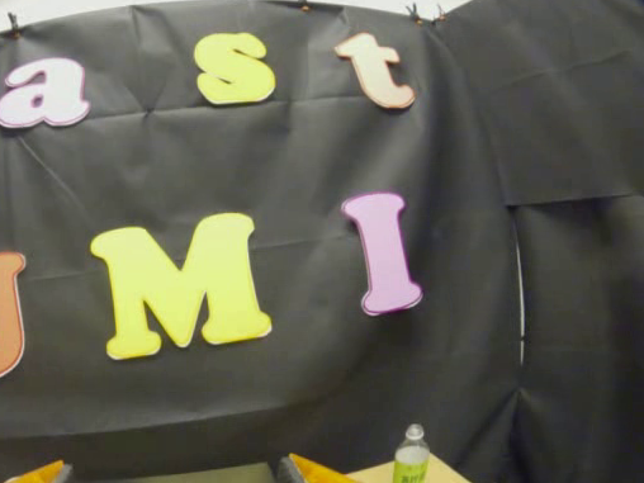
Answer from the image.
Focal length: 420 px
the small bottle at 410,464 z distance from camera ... 58.4 cm
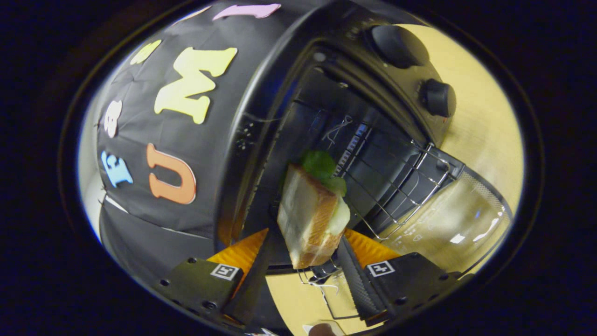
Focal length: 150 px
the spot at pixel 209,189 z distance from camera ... 55.7 cm
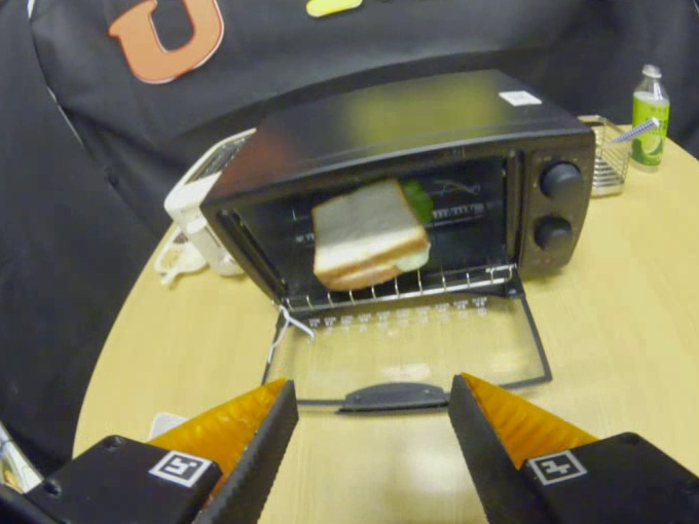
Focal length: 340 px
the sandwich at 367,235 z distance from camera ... 27.9 cm
